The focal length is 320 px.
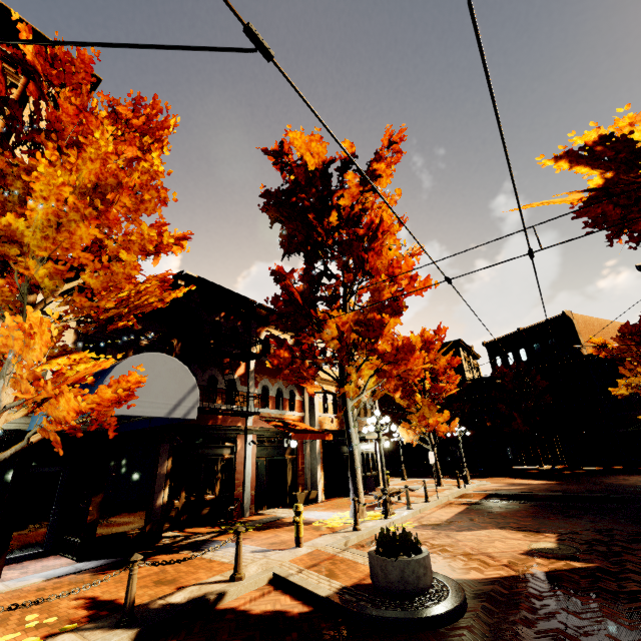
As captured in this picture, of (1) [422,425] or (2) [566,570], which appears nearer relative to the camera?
(2) [566,570]

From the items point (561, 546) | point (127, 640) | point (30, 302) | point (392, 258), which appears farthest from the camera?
point (392, 258)

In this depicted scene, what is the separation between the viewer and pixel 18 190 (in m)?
5.15

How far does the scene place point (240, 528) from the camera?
6.39 metres

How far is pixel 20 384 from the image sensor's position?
4160 mm

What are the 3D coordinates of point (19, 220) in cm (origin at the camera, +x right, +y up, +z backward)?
(-442, 146, -470)

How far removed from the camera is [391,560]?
5109 millimetres

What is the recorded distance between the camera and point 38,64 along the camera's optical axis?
553 cm

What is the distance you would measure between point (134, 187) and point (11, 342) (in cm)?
340

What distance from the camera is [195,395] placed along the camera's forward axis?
23.2 feet

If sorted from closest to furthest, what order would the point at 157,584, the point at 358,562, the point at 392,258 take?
the point at 157,584
the point at 358,562
the point at 392,258

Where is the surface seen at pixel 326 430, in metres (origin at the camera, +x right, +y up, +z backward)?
(0.30, -6.00, -17.55)

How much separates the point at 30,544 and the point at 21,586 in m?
2.46

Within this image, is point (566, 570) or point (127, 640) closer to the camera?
point (127, 640)

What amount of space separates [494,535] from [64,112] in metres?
13.8

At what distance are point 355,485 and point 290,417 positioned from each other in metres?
5.74

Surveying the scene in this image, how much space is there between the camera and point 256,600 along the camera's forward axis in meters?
5.55

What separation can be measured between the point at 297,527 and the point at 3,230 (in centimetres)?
846

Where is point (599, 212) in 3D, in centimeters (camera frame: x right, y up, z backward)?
(763, 294, -877)

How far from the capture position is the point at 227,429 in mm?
13250

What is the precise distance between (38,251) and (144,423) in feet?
16.2

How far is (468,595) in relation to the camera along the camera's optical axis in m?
5.35
